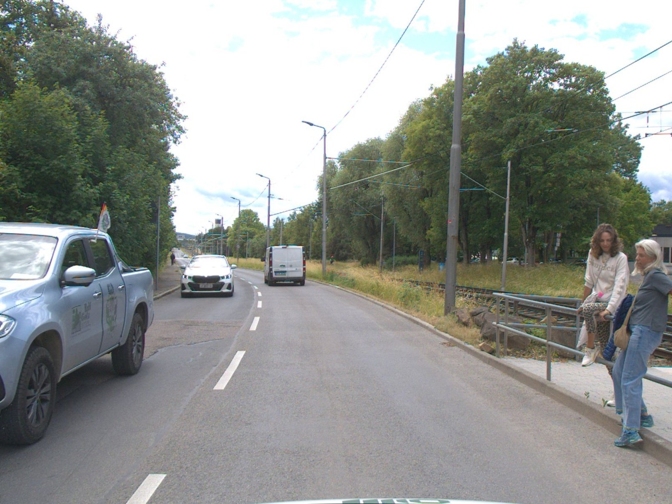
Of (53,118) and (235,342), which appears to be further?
(53,118)

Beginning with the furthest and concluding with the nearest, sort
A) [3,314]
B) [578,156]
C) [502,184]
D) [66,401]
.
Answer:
[502,184]
[578,156]
[66,401]
[3,314]

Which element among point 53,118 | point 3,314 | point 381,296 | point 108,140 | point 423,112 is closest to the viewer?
point 3,314

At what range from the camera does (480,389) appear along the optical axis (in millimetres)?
7766

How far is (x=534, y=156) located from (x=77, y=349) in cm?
4159

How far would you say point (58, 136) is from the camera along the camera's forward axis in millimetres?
20896

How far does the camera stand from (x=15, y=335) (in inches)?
216

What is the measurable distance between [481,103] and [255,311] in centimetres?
3465

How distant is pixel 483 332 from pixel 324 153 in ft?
96.9

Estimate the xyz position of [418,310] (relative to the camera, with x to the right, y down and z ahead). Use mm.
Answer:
(2262, 1535, 18601)

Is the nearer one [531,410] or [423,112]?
[531,410]

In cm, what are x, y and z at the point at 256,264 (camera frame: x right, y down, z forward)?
(-858, 128, 7352)

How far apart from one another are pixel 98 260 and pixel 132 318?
96cm

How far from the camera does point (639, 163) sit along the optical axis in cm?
6061

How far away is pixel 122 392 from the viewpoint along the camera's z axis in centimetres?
777

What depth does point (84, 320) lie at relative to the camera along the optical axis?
6.56 meters

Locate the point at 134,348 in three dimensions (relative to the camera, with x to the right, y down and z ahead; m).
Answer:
(-2.58, 1.18, 8.80)

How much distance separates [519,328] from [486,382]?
2748 millimetres

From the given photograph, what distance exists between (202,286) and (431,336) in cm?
1445

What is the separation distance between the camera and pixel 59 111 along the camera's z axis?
21.4 m

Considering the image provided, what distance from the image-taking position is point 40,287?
6.17 m

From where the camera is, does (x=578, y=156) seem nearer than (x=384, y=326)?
No

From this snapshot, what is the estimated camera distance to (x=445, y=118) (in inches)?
2165
